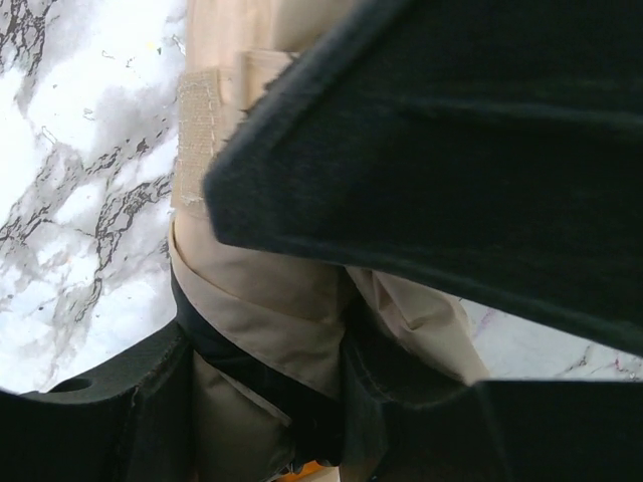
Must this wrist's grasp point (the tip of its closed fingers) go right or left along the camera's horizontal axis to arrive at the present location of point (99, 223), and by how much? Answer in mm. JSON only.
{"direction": "left", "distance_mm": 63}

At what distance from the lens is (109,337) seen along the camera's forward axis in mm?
162

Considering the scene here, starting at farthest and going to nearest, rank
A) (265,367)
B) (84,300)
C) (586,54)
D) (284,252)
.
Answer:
(84,300) → (265,367) → (284,252) → (586,54)

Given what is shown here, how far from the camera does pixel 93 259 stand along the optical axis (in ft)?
0.509

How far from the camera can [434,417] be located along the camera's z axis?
1.72 inches

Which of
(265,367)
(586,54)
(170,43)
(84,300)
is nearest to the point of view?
(586,54)

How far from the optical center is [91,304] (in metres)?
0.159

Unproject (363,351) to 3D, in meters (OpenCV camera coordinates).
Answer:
(0.009, 0.023, 0.092)

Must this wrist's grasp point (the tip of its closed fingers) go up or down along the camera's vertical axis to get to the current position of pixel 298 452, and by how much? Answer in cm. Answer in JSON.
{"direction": "down", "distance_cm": 3.0}

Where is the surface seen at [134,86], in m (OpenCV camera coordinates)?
(-0.062, -0.051, 0.141)

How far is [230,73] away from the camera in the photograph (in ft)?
0.269

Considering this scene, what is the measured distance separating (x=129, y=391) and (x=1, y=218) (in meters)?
0.131

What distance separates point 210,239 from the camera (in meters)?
0.090

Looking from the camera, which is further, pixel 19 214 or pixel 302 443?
pixel 19 214

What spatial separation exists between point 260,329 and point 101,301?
0.097m

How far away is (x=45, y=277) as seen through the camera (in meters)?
0.158

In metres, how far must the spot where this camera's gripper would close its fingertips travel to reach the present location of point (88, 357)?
0.080

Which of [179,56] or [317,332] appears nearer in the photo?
[317,332]

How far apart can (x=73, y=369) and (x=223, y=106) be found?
13.8cm

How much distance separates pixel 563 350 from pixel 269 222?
0.135m

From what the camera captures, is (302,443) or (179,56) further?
(179,56)

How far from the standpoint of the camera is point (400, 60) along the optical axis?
46 mm

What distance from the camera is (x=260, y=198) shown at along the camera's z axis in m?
0.061

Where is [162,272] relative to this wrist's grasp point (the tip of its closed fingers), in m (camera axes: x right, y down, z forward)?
(-0.041, -0.009, 0.007)

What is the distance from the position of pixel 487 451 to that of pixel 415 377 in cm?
4.5

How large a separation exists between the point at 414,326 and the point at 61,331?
0.139m

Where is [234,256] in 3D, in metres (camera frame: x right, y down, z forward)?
(-0.018, 0.003, 0.089)
